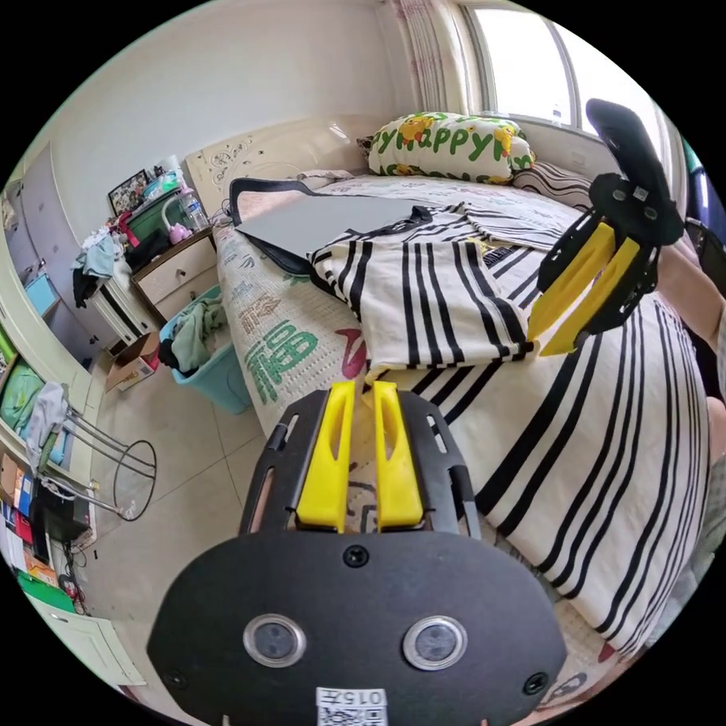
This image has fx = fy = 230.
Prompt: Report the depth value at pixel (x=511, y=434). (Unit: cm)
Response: about 14.6cm

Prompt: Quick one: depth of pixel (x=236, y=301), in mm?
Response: about 408mm

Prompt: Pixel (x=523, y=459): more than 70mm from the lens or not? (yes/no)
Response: yes

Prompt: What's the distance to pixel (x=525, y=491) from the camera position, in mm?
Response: about 117mm

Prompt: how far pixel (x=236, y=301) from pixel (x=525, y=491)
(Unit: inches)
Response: about 20.3in

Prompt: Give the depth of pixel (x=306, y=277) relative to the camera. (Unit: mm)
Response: about 370mm

